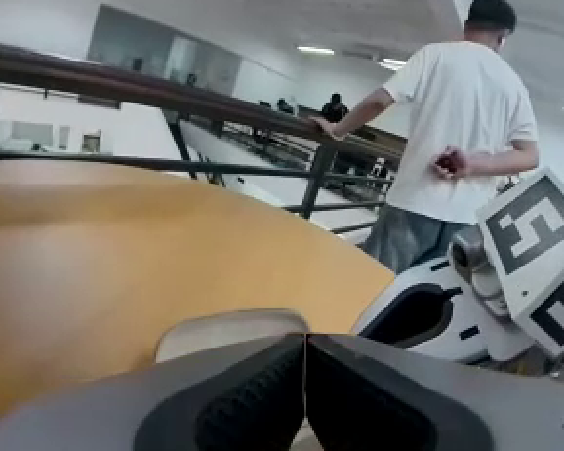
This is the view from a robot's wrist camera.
How far off is point (301, 227) from whoever took this picture?

0.7 m

Is it the case that point (102, 135) is closer to the camera than point (541, 10)? Yes or no?

No

In terms of distance from the camera, does point (90, 241) exceed point (379, 272)? Yes or no?

No

How much is the distance from point (541, 10) to point (301, 227)?

4.5 m

